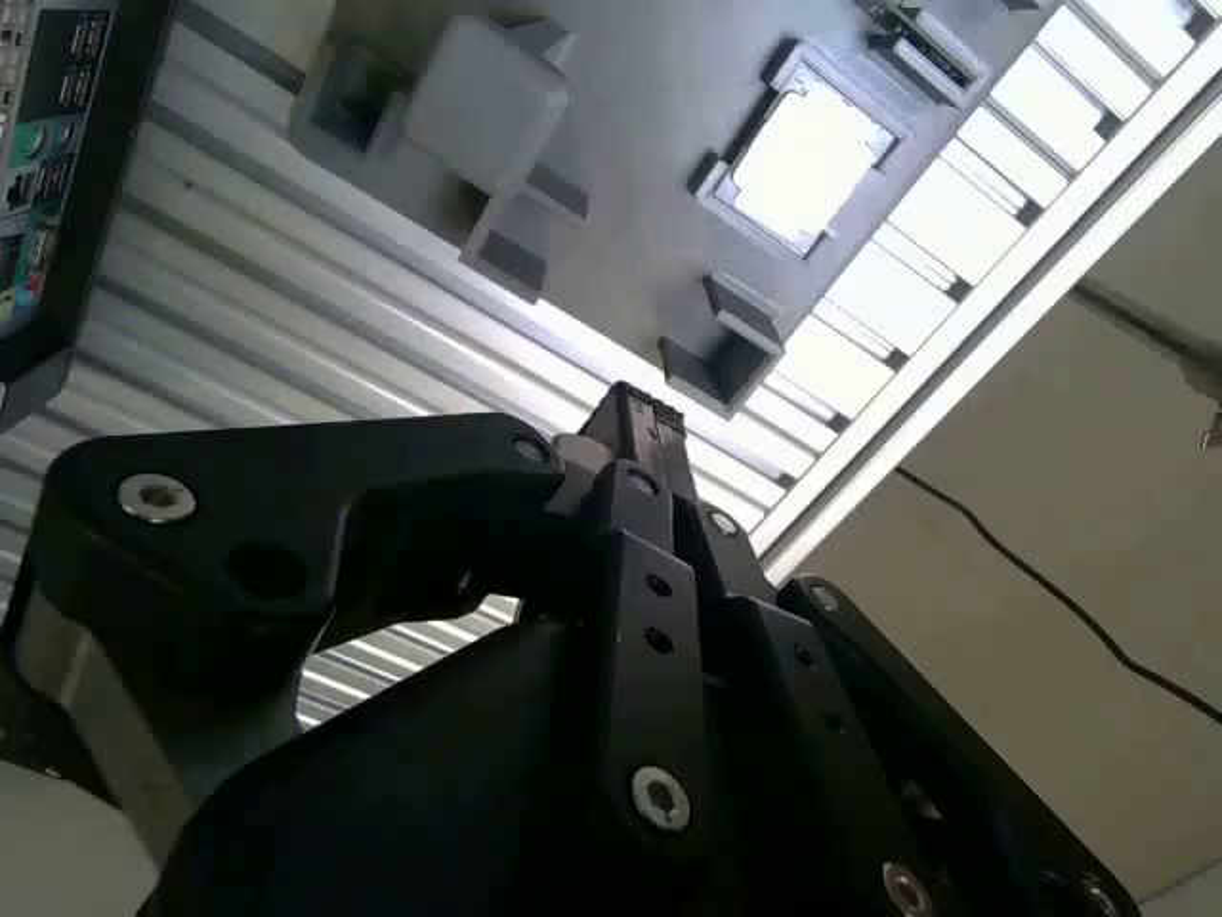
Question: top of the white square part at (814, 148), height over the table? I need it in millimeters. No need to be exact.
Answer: 16 millimeters.

